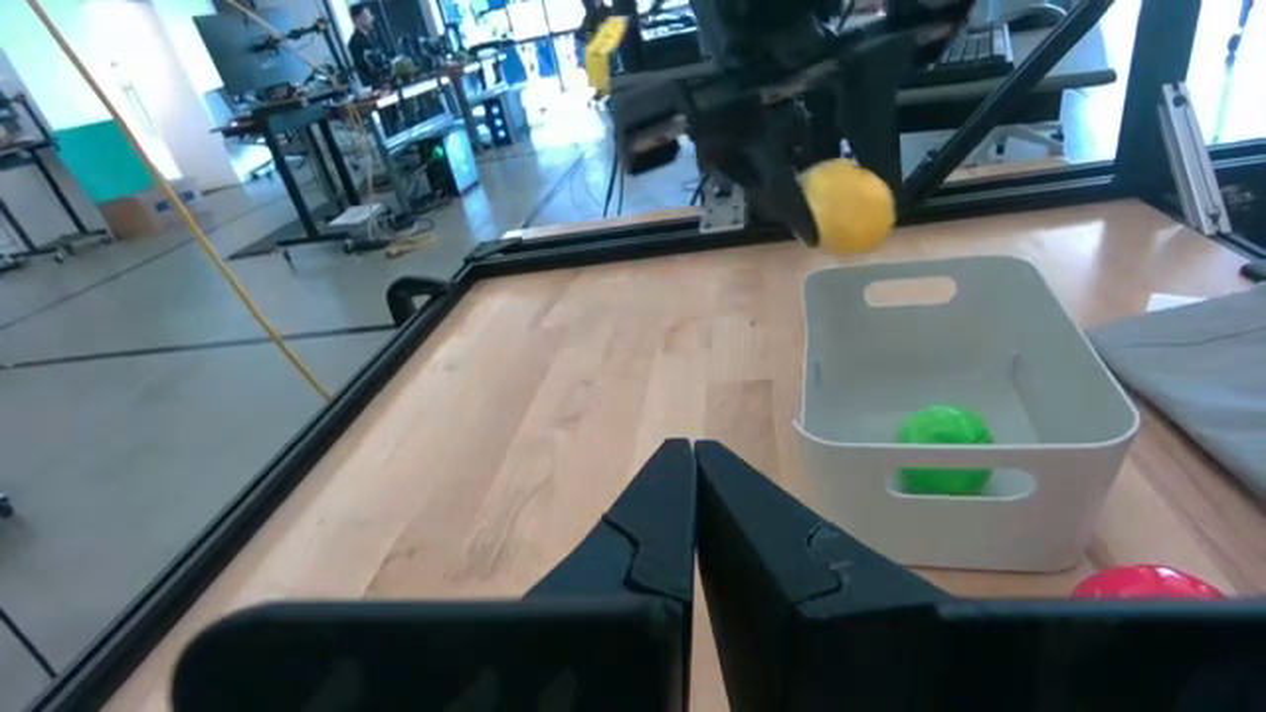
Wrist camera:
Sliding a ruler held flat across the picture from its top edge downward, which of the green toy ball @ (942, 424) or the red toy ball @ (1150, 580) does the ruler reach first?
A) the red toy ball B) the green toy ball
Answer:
B
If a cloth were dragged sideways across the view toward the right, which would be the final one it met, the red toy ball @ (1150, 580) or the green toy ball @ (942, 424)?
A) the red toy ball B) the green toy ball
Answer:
A
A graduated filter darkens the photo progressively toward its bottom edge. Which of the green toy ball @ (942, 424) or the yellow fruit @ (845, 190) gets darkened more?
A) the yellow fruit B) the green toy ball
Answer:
B
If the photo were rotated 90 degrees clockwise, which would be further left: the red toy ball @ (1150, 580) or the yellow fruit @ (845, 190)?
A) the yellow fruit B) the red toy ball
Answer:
B
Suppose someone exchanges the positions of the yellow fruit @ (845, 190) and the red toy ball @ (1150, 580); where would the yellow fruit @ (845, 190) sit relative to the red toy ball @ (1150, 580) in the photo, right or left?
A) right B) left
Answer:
A
